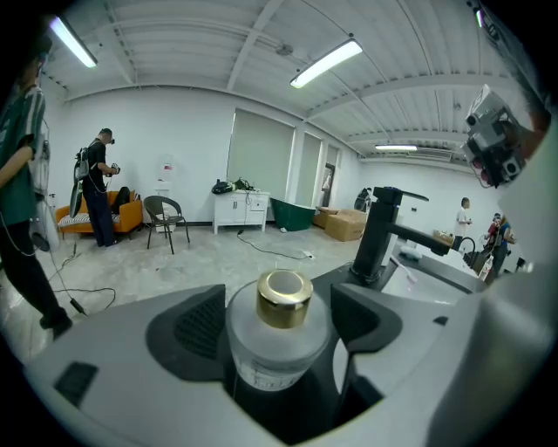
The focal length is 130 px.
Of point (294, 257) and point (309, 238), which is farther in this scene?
point (309, 238)

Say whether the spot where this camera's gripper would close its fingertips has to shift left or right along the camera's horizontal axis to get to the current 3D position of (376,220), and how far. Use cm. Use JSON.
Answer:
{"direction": "right", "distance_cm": 16.6}

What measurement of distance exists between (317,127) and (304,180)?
5.111ft

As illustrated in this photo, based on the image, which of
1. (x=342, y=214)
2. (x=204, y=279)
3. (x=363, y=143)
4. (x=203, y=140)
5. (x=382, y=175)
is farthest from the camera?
(x=382, y=175)

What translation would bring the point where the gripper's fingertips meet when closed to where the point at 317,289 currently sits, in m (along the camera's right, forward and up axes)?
(0.054, 0.091, -0.058)

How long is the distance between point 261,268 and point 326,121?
3.691m

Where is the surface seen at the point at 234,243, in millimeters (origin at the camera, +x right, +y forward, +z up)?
(-689, 1908, -309)

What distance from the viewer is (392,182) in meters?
3.590

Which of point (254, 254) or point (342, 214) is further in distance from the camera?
point (342, 214)

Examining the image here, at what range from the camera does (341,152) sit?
379.2 centimetres

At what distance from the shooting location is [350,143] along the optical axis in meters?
3.512

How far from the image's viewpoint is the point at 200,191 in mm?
2206

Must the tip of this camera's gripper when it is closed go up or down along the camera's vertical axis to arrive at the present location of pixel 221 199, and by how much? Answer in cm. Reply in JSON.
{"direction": "up", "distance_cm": 42.9}

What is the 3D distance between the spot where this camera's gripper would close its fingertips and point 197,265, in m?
1.513

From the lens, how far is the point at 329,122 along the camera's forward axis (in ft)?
9.291

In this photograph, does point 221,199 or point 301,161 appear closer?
point 221,199

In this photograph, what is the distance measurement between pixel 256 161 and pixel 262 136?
57.6 centimetres

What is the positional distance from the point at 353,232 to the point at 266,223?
198.4 centimetres

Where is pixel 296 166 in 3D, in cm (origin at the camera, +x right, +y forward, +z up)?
(40.7, 315.1, 142.2)

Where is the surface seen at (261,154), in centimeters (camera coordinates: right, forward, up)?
(-43.1, 268.7, 151.1)

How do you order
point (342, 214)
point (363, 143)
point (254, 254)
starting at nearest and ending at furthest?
point (254, 254) < point (342, 214) < point (363, 143)

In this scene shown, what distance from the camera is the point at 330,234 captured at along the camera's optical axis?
2.850m

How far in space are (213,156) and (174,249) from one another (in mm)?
1746

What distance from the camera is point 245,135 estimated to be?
94.13 inches

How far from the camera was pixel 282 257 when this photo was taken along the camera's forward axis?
5.711 ft

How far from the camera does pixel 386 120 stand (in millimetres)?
2008

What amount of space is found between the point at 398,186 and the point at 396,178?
11.29 inches
